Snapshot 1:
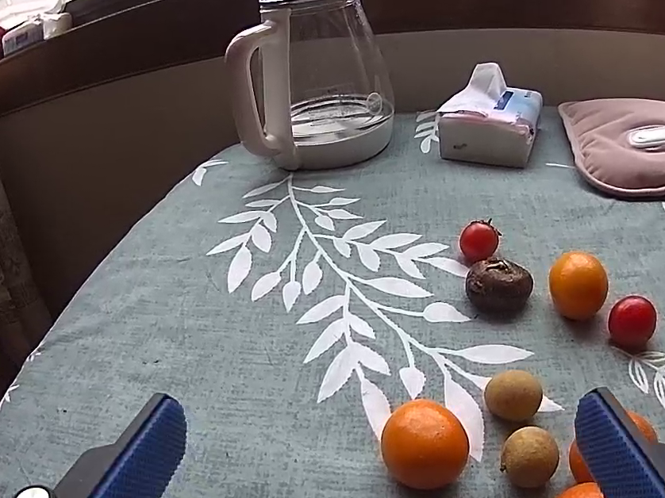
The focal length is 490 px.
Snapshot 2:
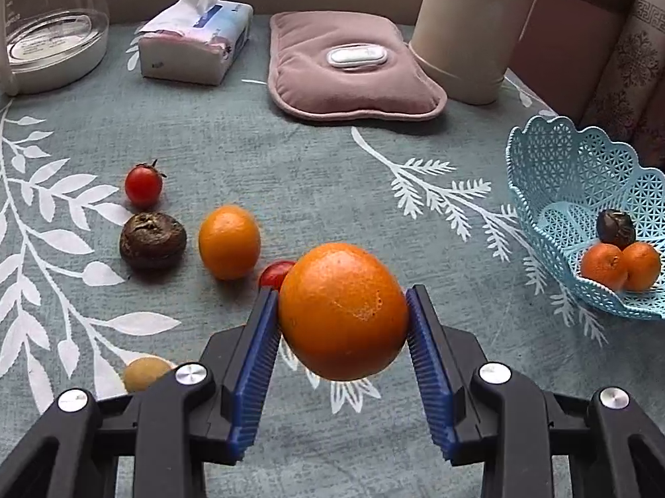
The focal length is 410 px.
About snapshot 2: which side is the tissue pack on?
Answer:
Left
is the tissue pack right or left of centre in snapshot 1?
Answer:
Right
